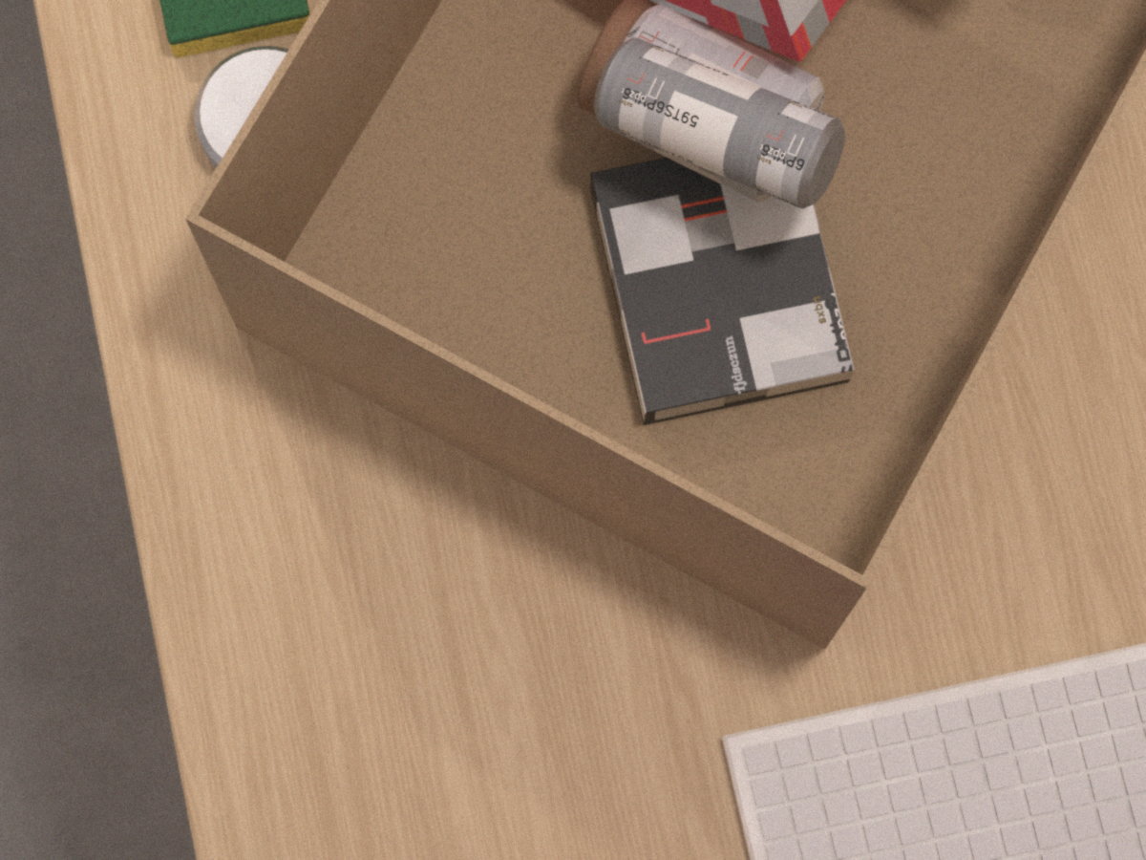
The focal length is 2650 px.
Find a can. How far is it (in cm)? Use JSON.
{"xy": [719, 122], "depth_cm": 144.9}
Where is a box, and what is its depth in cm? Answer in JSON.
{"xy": [715, 291], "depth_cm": 156.2}
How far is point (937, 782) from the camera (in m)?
1.518
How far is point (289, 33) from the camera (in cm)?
163.2
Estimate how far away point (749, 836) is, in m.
1.514
